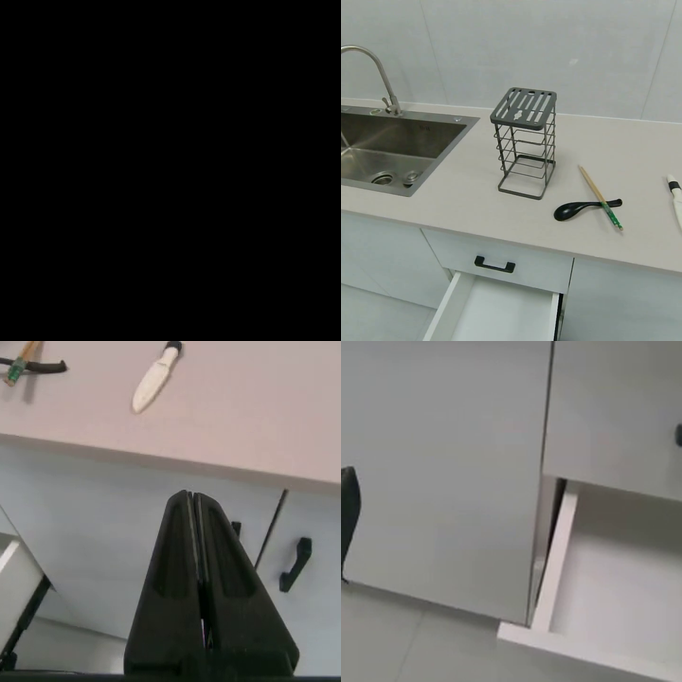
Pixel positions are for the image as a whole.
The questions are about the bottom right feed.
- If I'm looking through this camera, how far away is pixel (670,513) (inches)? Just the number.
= 30.1
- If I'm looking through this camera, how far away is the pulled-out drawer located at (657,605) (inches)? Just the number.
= 26.0
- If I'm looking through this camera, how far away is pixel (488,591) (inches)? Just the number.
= 31.3
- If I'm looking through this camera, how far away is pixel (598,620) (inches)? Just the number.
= 25.3
